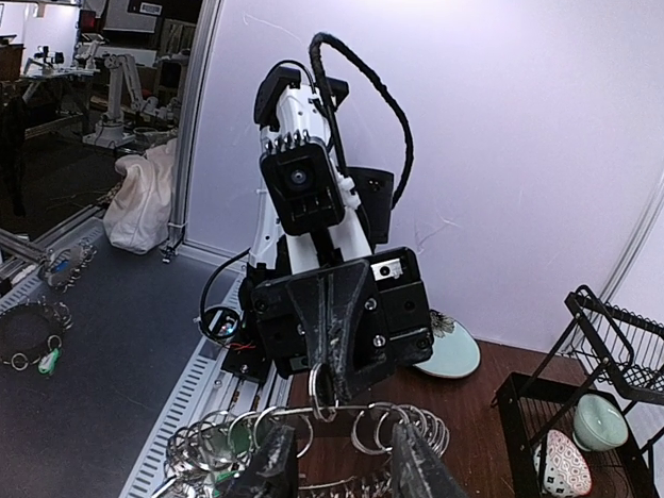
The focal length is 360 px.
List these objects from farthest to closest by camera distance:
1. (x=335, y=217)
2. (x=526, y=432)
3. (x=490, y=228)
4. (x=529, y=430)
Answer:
(x=490, y=228) → (x=529, y=430) → (x=526, y=432) → (x=335, y=217)

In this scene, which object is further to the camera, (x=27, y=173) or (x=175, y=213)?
(x=27, y=173)

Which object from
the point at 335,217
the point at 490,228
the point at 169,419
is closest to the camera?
the point at 335,217

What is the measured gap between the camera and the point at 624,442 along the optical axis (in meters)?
0.40

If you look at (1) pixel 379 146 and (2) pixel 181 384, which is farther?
(1) pixel 379 146

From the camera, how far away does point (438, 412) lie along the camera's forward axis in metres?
0.52

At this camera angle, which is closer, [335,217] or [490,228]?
[335,217]

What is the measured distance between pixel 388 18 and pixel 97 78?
13.217 feet

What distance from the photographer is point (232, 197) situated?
704 millimetres

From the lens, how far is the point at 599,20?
0.47 meters

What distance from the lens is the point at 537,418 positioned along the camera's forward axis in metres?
0.53

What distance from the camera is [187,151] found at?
25.88 inches

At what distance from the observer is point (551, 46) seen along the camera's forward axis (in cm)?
51.2

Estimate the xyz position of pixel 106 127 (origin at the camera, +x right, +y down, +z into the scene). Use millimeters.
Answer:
(-791, -425, 1051)

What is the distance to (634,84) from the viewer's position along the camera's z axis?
508mm

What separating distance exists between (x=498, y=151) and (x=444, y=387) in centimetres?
44.7

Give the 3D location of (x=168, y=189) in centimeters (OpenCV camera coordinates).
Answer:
(-33.4, -12.0, 68.2)

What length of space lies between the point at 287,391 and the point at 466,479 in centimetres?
29.3

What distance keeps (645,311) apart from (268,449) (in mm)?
878

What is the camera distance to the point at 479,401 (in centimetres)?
56.0

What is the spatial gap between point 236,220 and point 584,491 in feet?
2.55

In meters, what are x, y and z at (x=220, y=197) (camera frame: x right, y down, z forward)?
(-0.226, -0.104, 0.706)

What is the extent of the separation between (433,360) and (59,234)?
0.82 meters
